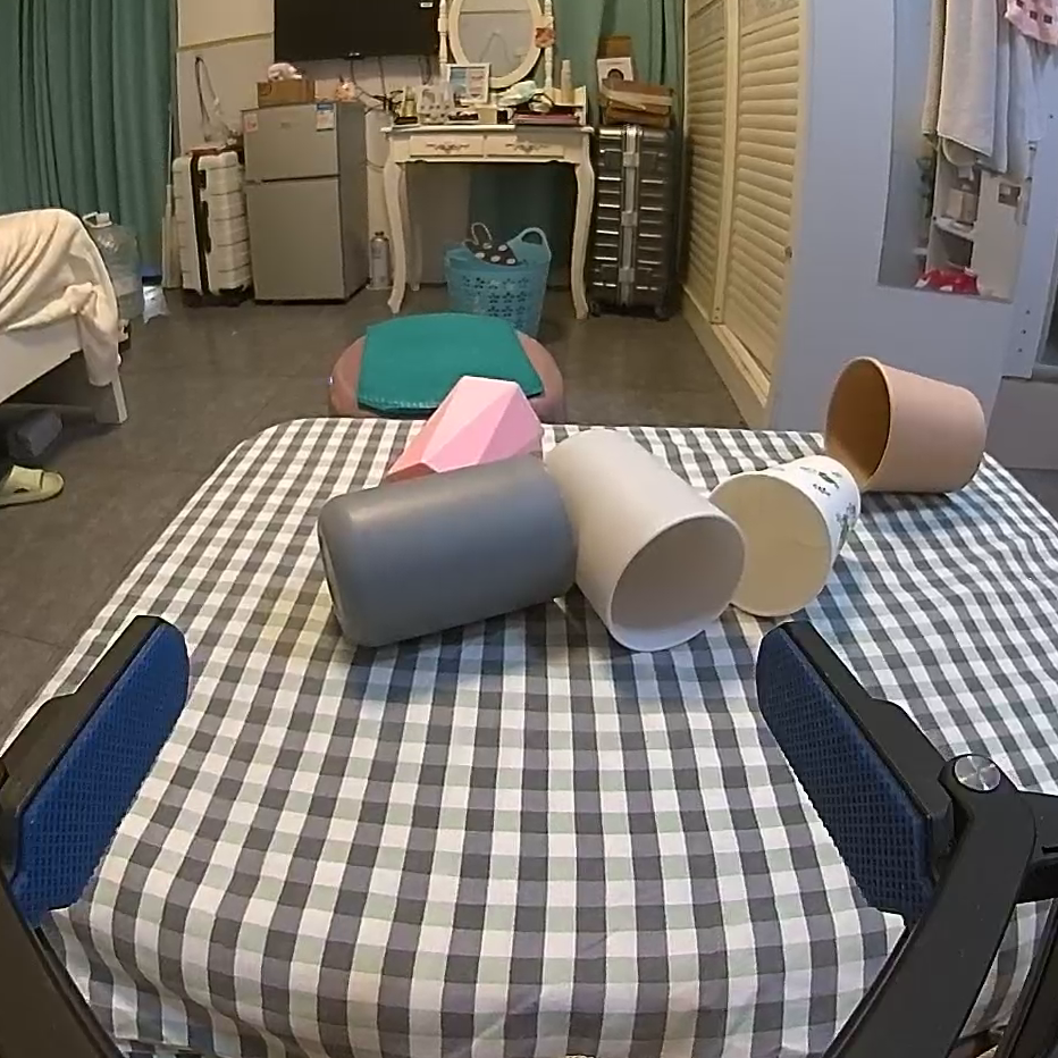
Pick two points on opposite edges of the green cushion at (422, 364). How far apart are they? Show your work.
Real size ≈ 18.7 cm
Edges: (360, 371), (525, 353)
Size in the image = √((525 − 360)² + (371 − 353)²) = 166 px
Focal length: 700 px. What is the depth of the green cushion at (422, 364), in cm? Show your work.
Depth = focal length × real size ÷ size in the image = 700 × 18.7 ÷ 166 = 78.9 cm
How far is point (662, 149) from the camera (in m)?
2.276
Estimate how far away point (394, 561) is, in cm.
28.0
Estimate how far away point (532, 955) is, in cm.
16.5
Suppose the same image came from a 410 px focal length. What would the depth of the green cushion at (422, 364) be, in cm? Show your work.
Depth = focal length × real size ÷ size in the image = 410 × 18.7 ÷ 166 = 46.2 cm
